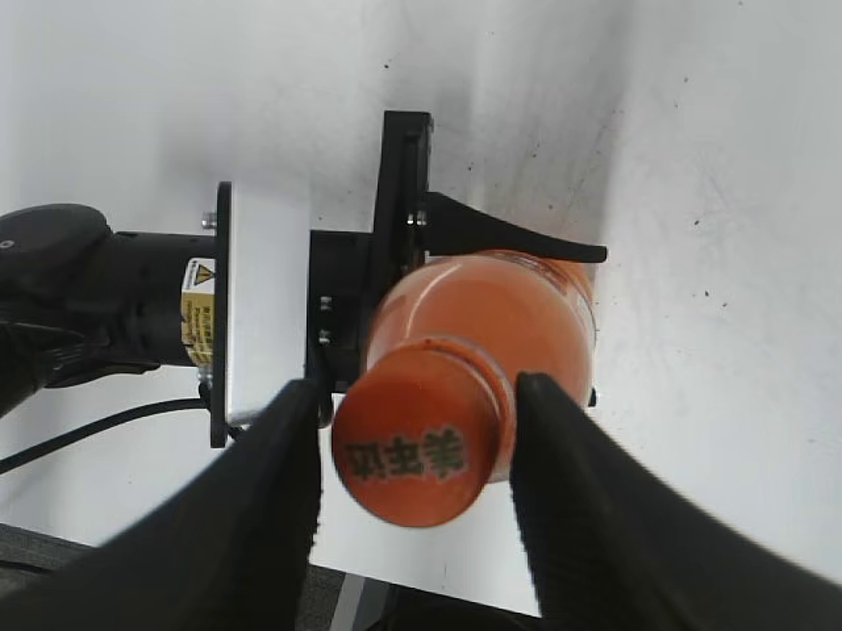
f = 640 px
- What's the minimum gripper opening that fits around the cap at pixel (416, 426)? No need to be exact.
- The cap at pixel (416, 426) measures 3 centimetres across.
